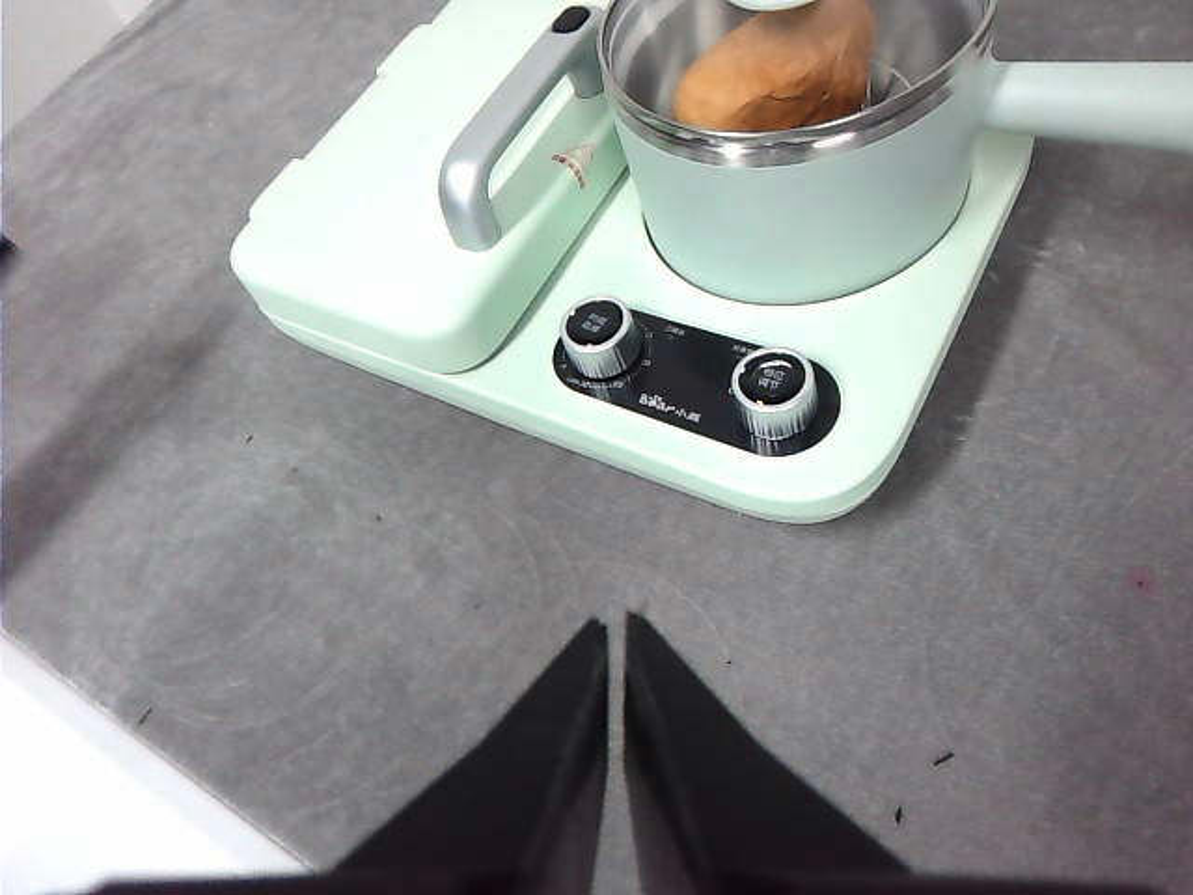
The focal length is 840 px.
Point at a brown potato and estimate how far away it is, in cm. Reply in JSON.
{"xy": [793, 66], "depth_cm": 33.6}
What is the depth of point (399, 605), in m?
0.410
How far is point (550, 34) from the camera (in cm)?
40.1
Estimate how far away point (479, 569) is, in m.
0.408
